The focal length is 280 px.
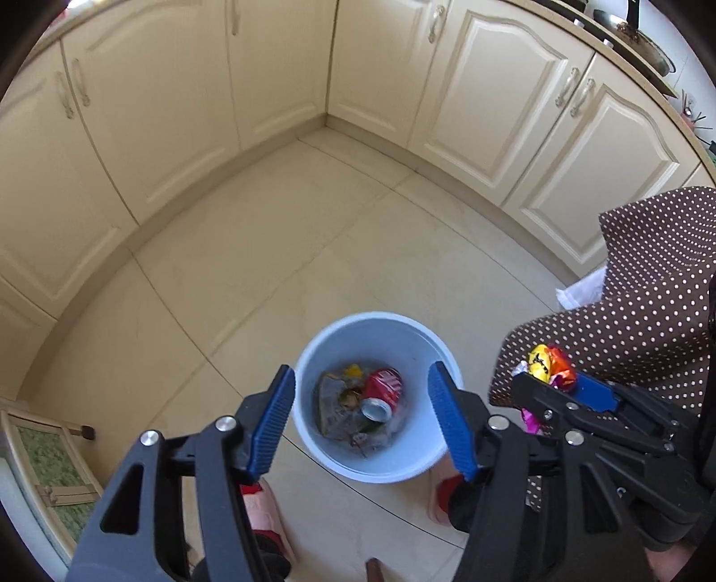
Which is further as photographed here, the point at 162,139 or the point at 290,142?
the point at 290,142

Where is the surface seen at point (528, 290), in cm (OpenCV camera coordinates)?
(57.4, -3.1, 81.5)

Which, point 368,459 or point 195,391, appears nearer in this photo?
point 368,459

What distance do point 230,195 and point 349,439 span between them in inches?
32.03

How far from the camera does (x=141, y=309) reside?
0.60 m

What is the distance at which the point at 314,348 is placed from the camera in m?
0.38

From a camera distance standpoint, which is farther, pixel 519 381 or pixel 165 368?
pixel 165 368

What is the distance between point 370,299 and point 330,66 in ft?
3.02

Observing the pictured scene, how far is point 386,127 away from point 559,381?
102.5 centimetres

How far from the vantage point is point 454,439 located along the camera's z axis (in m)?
0.08

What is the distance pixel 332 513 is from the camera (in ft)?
1.56

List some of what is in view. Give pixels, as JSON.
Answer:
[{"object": "blue bin", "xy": [313, 430]}]

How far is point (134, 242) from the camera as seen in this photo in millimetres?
642

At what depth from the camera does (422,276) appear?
0.77m

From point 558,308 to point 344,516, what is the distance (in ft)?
3.06

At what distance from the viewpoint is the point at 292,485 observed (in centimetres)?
49.2

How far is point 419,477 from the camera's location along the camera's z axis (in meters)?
0.53

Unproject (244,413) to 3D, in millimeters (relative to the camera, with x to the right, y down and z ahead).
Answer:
(-40, 39, 83)
